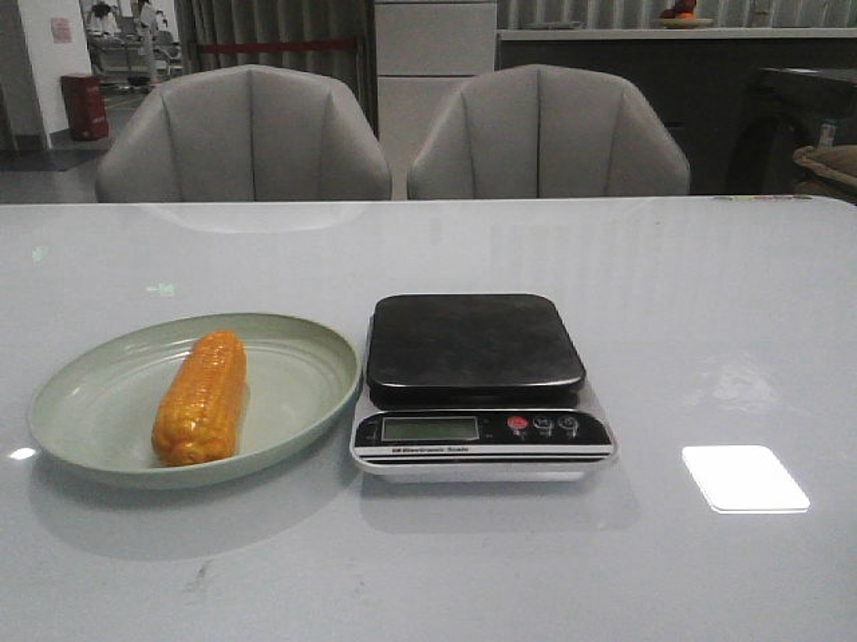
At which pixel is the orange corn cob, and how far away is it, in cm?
(200, 412), 35.1 cm
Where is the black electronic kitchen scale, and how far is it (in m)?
(472, 387), 0.394 m
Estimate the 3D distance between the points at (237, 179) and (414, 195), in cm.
33.5
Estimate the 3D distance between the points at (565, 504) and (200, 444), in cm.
19.7
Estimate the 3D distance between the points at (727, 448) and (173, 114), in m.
1.09
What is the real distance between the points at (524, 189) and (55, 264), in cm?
78.8
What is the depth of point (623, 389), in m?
0.47
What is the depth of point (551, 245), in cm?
77.2
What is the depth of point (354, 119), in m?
1.17
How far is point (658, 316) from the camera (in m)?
0.58
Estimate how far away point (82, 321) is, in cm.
58.2
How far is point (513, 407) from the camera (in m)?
0.39
